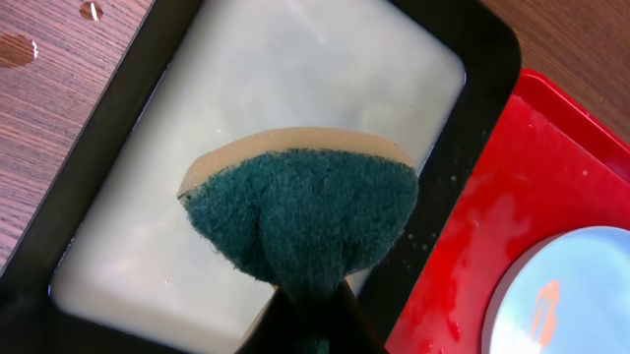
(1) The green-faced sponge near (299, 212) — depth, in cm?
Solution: Estimated at 7.3cm.
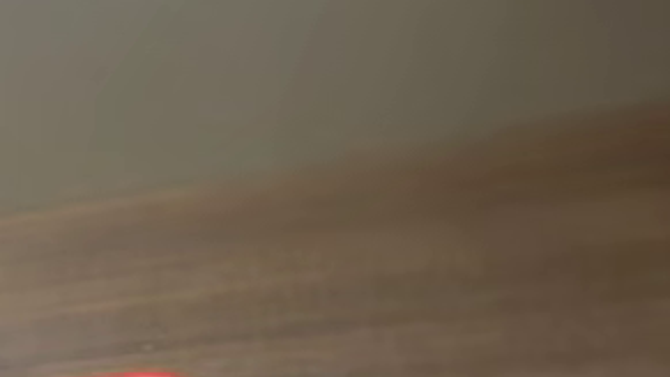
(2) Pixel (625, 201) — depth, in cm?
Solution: Estimated at 49.7cm.
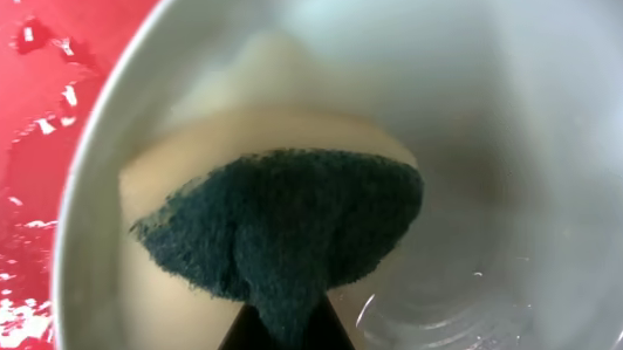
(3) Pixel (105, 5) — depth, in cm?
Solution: Estimated at 7.5cm.
